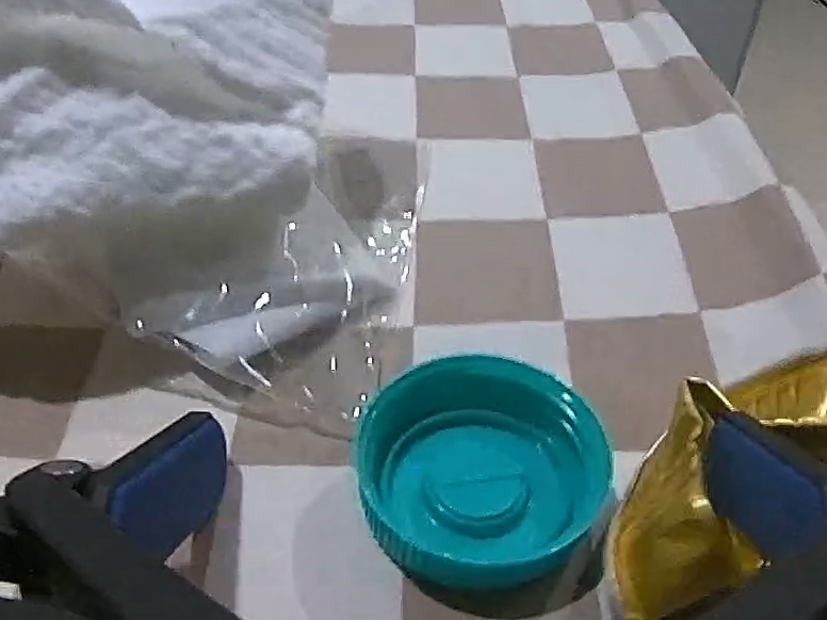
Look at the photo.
Suppose the robot picks up the gold wrapper, then the teal cap at pixel (484, 488). Which way does its hand move between the picks, right or left?
=> Left.
Is the pixel column number of the gold wrapper higher than that of the image's centre column?
=> Yes.
